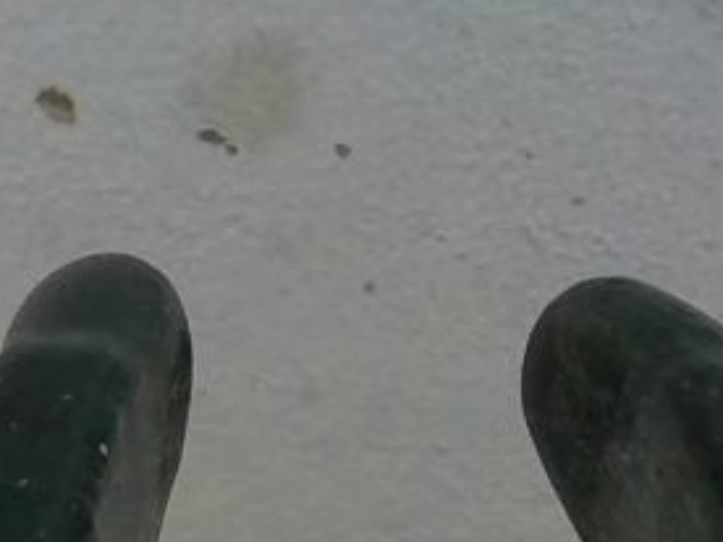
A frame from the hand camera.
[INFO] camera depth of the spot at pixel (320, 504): 9.9 inches.
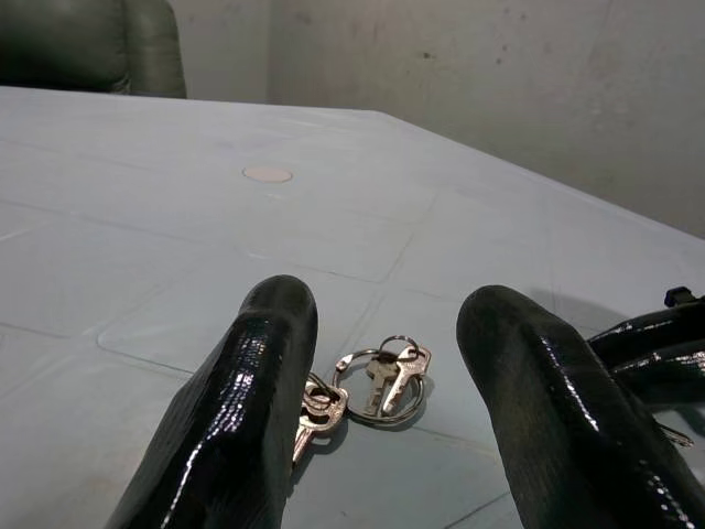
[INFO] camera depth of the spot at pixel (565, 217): 18.1 inches.
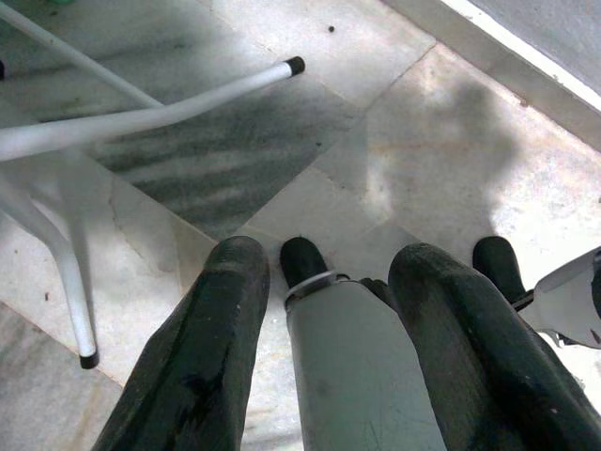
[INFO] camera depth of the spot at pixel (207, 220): 25.1 inches.
